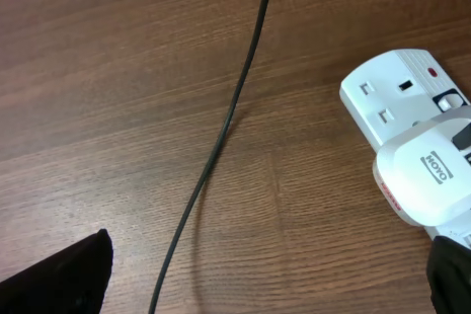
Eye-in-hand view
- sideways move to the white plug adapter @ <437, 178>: Right: 8.3 centimeters
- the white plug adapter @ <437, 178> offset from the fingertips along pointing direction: 6.7 centimeters
